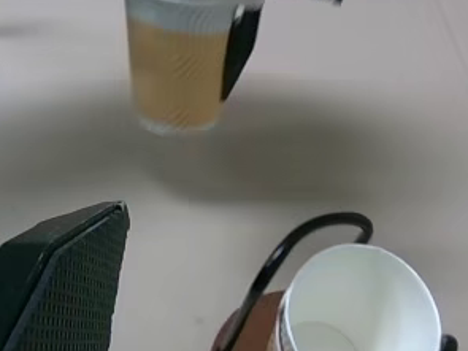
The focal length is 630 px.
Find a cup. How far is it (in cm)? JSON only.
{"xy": [180, 32], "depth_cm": 29.8}
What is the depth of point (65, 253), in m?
0.077
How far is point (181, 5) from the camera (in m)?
0.288
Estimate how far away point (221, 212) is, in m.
0.411
